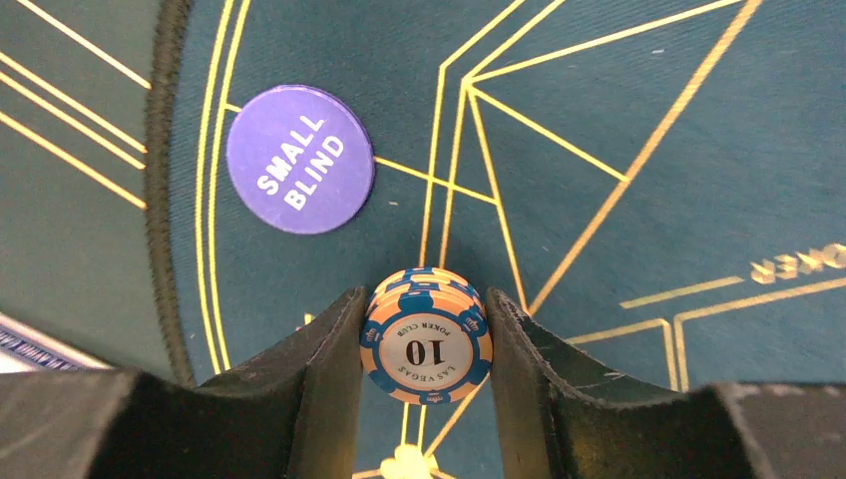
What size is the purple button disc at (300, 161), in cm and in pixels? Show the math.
Real size ≈ 4.8 cm
Edges: (257, 96), (342, 223)
Size in pixels = sqrt((342 - 257)^2 + (223 - 96)^2) = 153 px
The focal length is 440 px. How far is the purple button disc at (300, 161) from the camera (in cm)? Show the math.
Depth = focal length * real size / size in pixels = 440 * 4.8 / 153 = 13.8 cm
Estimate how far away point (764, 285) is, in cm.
15.0
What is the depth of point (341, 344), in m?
0.103
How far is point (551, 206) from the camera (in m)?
0.144
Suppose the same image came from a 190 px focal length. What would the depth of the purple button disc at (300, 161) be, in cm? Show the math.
Depth = focal length * real size / size in pixels = 190 * 4.8 / 153 = 6.0 cm
